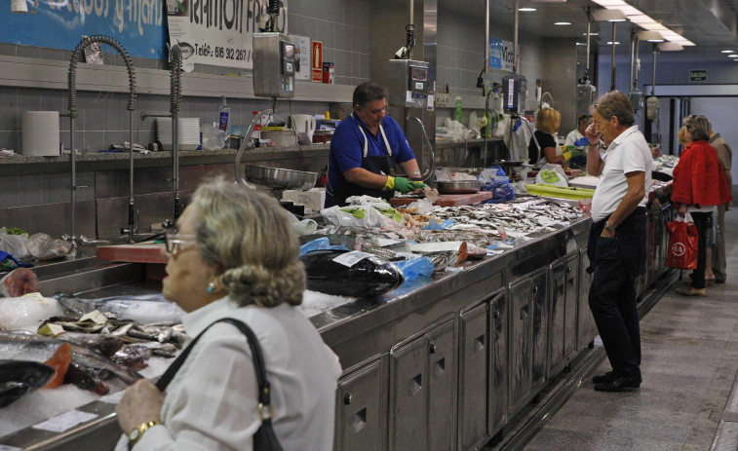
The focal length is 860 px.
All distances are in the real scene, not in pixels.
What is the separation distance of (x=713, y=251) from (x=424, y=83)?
4.44m

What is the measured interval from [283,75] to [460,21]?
681 centimetres

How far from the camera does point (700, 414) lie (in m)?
4.93

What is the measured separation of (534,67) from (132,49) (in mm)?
9371

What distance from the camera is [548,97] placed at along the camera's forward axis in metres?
13.7

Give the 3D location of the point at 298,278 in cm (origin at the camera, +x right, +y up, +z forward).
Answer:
(-12, -9, 153)

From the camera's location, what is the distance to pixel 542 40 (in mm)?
13969

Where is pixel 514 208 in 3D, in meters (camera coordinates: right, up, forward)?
(0.96, 0.11, 5.68)

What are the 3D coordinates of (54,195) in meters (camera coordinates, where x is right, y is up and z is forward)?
(-1.79, 0.17, 4.89)

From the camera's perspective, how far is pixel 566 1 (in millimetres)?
9148

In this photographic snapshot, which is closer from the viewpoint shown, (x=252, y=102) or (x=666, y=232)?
(x=252, y=102)

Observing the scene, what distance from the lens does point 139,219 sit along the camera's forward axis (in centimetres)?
546

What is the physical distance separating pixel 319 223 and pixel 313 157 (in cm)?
280

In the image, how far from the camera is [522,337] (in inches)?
177

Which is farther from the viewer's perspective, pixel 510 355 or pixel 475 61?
pixel 475 61

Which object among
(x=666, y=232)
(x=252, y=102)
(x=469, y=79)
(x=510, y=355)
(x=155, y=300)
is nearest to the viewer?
(x=155, y=300)

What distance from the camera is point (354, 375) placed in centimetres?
278

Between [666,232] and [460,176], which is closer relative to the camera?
[460,176]

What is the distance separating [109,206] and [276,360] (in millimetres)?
4035

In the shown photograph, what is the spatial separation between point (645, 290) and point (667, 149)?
13.9 metres

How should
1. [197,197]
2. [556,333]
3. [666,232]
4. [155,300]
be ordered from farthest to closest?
1. [666,232]
2. [556,333]
3. [155,300]
4. [197,197]

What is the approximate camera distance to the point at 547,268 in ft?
16.0

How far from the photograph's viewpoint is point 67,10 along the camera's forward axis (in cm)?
493
